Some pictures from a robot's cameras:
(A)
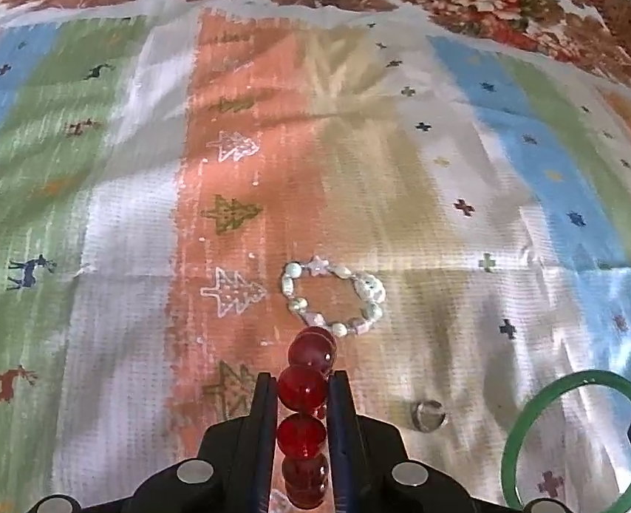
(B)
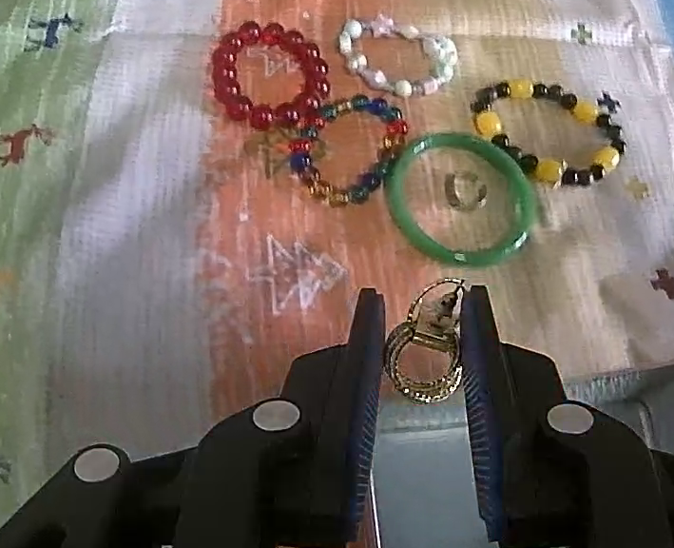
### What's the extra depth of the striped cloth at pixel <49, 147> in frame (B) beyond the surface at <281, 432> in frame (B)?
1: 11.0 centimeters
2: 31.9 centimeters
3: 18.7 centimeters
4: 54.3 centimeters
3

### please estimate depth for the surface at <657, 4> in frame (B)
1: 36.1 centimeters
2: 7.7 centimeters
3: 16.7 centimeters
1

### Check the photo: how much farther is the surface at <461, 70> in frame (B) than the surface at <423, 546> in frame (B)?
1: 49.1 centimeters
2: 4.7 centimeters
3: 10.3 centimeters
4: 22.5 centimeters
3

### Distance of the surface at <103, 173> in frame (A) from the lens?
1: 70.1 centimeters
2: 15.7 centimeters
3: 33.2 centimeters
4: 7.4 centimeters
3

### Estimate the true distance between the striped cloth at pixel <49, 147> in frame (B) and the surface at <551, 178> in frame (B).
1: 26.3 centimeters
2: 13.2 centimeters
1

